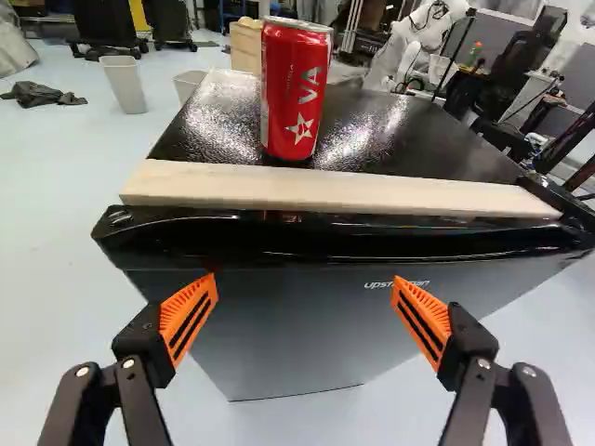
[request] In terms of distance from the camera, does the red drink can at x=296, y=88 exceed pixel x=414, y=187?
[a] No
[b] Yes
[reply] [a] No
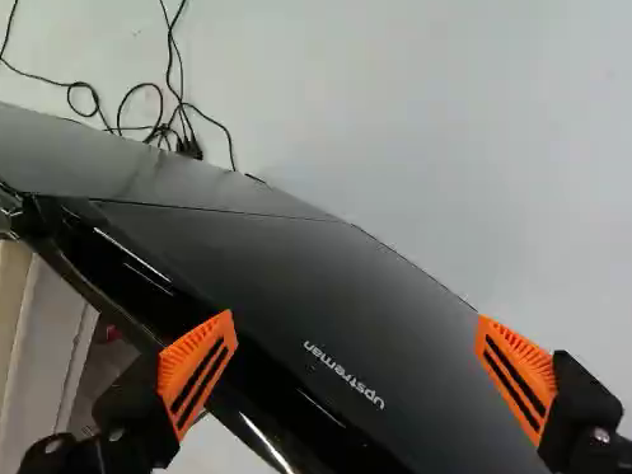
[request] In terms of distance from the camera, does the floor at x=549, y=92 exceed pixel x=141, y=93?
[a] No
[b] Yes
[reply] [a] No
